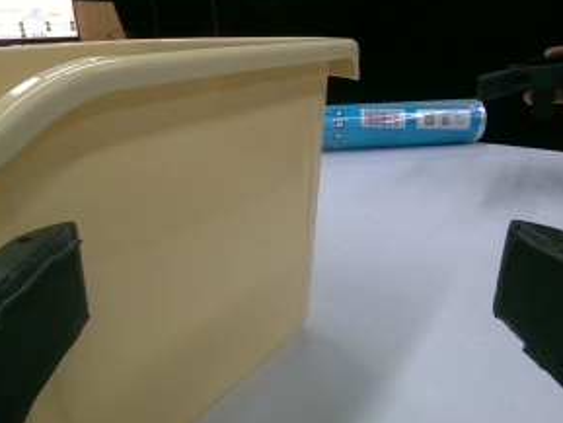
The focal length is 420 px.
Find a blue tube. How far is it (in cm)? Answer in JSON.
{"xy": [443, 121], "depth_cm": 55.4}
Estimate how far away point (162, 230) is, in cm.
14.0
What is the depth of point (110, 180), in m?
0.12
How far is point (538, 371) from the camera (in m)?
0.21
